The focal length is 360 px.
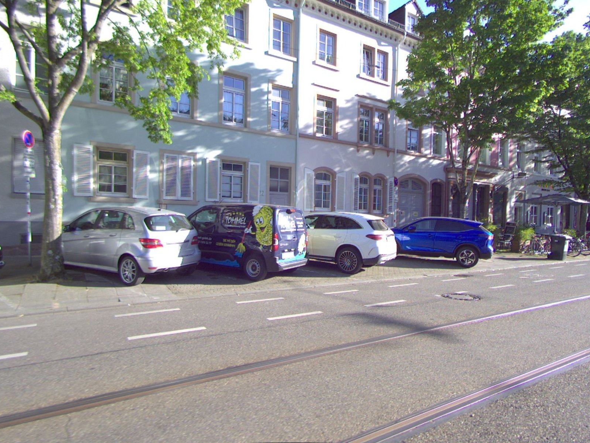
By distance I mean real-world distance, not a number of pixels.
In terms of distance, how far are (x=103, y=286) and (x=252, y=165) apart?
28.0 feet

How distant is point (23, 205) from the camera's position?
1099cm

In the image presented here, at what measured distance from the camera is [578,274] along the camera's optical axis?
10.5 m

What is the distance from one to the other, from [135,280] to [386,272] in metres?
6.57

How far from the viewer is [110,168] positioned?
12329 millimetres

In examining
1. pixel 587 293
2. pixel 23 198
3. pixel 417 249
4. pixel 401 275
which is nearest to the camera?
pixel 587 293

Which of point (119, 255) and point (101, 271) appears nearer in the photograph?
point (119, 255)

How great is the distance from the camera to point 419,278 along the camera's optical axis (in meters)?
9.69

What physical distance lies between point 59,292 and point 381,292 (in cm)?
631

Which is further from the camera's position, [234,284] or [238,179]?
[238,179]

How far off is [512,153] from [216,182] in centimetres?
2177

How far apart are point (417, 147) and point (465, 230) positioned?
8972 mm

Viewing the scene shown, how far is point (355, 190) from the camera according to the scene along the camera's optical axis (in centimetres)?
1777

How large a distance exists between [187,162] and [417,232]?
878 centimetres

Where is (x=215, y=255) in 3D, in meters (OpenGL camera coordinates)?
(-2.07, -0.84, -9.38)

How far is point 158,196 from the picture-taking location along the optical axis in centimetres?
1305

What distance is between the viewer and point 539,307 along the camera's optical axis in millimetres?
6123

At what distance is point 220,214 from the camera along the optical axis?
9.25m

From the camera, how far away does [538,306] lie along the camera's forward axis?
625cm

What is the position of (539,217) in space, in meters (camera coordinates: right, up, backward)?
(18.63, 0.26, -27.66)

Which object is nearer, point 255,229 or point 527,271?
point 255,229

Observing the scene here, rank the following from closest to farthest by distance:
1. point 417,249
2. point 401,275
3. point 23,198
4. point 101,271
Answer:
point 101,271
point 401,275
point 23,198
point 417,249

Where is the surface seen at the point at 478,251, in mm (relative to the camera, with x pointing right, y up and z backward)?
(6338, -1009, -12509)
